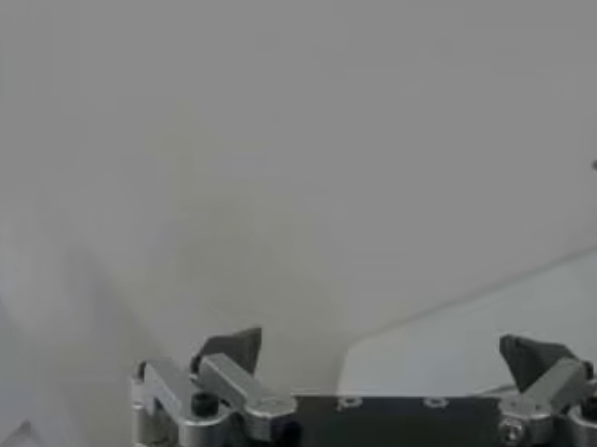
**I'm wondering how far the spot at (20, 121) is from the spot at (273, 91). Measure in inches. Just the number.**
11.6

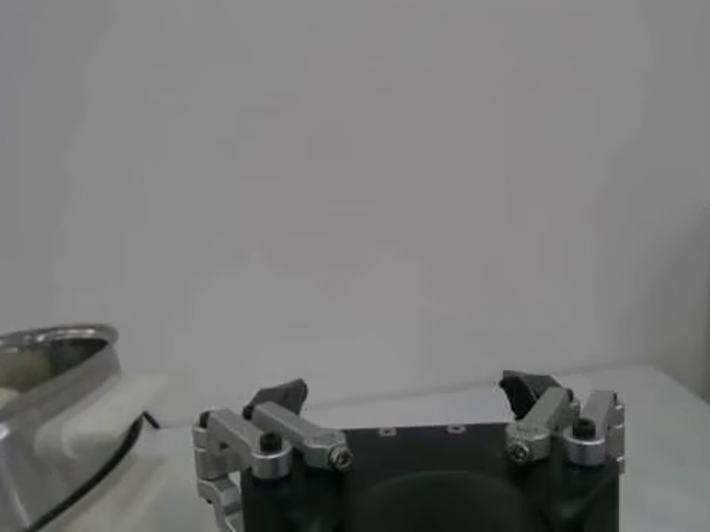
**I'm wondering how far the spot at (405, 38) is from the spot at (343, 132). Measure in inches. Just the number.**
5.4

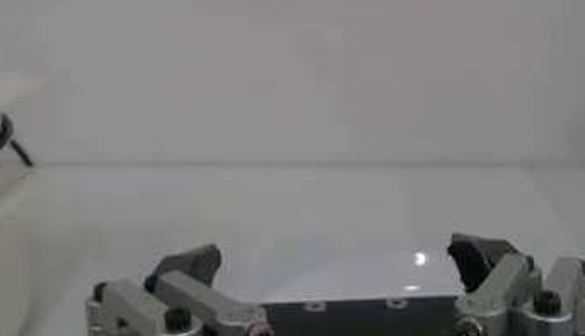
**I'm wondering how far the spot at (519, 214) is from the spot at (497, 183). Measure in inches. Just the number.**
2.9

